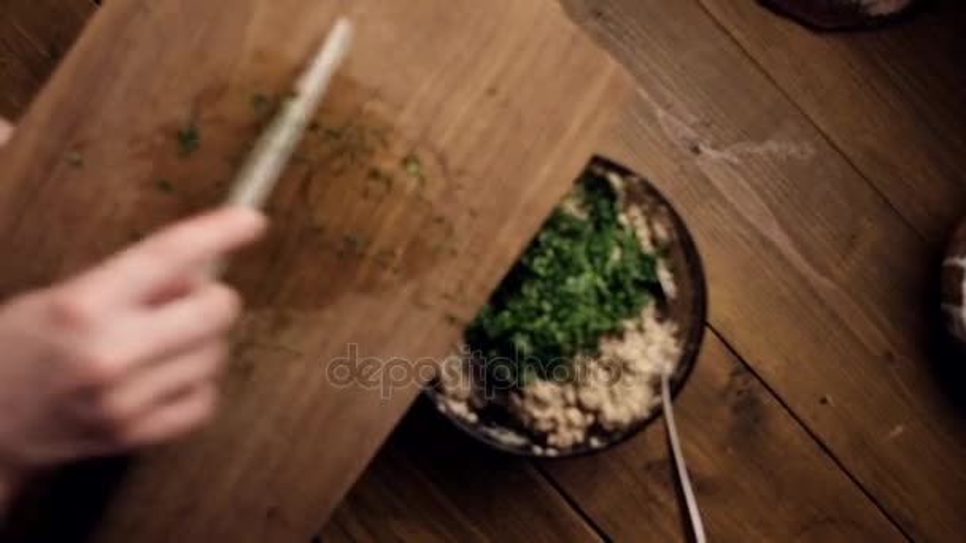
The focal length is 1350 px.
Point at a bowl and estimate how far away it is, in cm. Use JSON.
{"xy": [669, 310], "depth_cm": 98.8}
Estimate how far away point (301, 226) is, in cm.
83.2
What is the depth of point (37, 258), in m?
0.812
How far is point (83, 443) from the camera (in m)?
0.744
